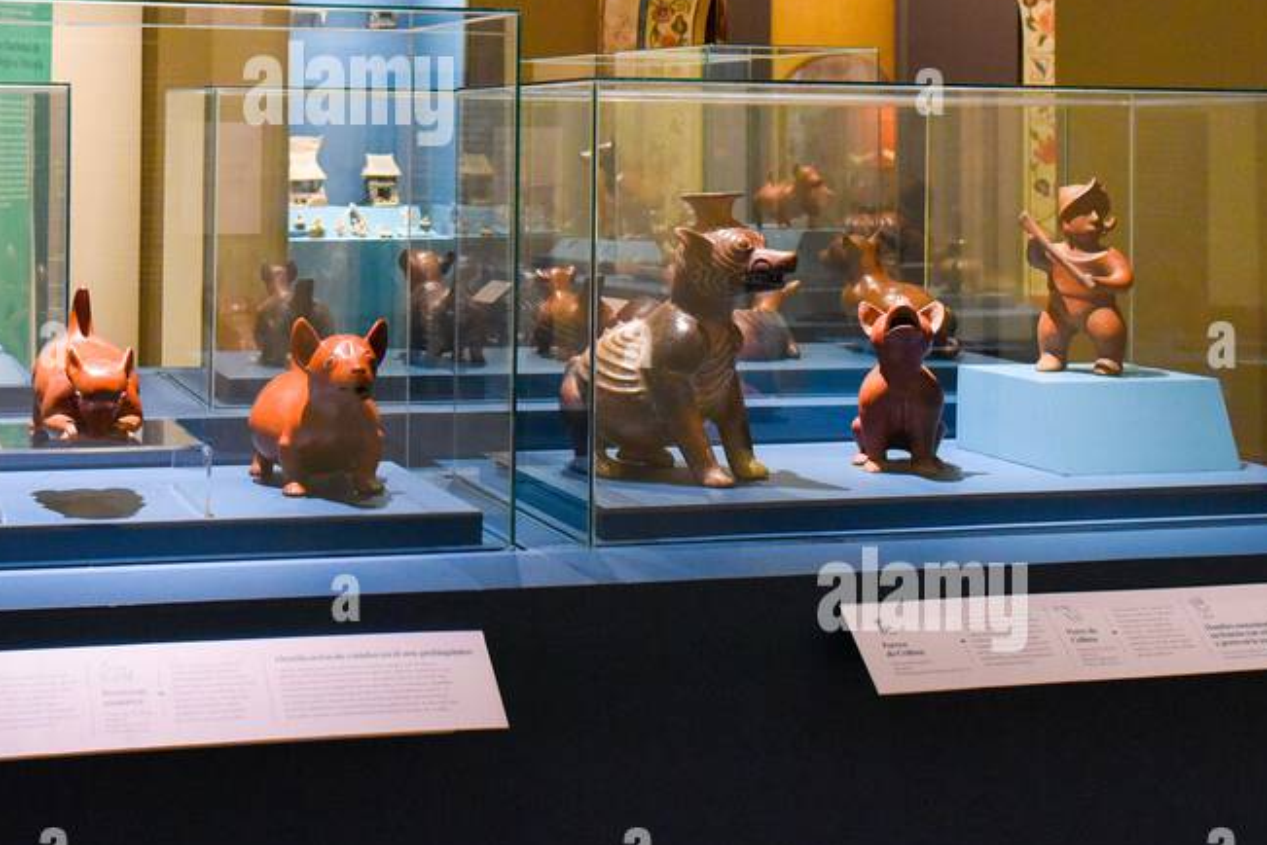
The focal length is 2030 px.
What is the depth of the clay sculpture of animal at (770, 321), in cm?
412.1
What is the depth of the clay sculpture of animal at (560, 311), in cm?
355.9
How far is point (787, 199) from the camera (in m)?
4.08
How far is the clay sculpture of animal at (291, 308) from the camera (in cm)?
352.7
